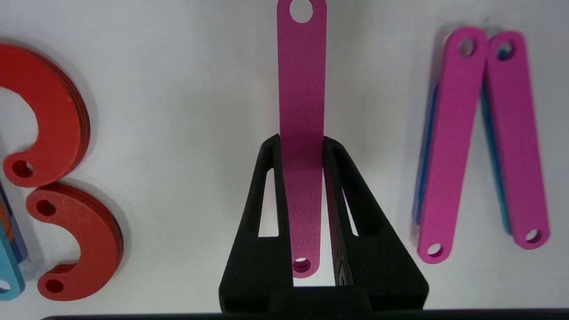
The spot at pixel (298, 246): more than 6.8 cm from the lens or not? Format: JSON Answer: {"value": true}
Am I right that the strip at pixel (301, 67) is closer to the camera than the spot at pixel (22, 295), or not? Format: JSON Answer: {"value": true}
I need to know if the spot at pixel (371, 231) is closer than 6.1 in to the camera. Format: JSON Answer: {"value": true}
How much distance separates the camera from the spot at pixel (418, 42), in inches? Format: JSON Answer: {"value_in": 5.7}
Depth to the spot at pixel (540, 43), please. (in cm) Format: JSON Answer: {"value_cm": 14.8}
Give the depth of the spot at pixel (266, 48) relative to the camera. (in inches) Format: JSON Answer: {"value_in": 5.6}
